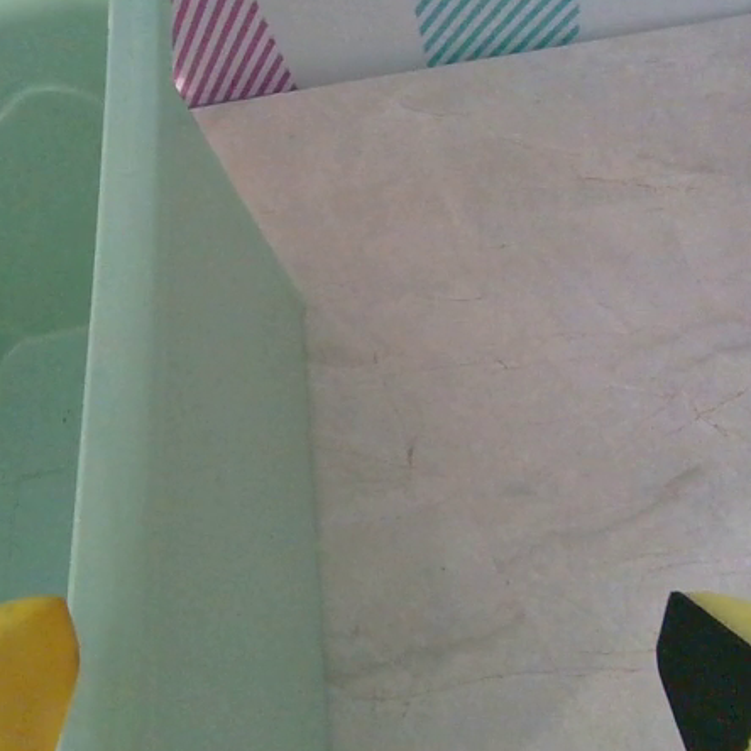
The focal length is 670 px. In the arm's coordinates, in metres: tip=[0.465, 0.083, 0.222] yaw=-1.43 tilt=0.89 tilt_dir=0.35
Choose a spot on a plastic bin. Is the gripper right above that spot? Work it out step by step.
Plastic bin: pixel (66, 406)
Spot straight below the gripper: (491, 653)
Offset right in the image ~ -0.230 m
Offset up in the image ~ 0.133 m
Image right, in the arm's axes = (cos(yaw), sin(yaw)) = (cos(-1.43), sin(-1.43)) = (0.140, -0.990)
Image up, in the arm's axes = (-sin(yaw), cos(yaw)) = (0.990, 0.140)
Move = offset right * image right + offset up * image up = -0.230 * (0.140, -0.990) + 0.133 * (0.990, 0.140) = (0.099, 0.246) m
Target = tip + move = (0.465, 0.083) + (0.099, 0.246) = (0.564, 0.329) m
Distance to move = sqrt(0.099**2 + 0.246**2) = 0.265 m
Lined up (within 0.02 m)? 0.265 >= 0.02, so no
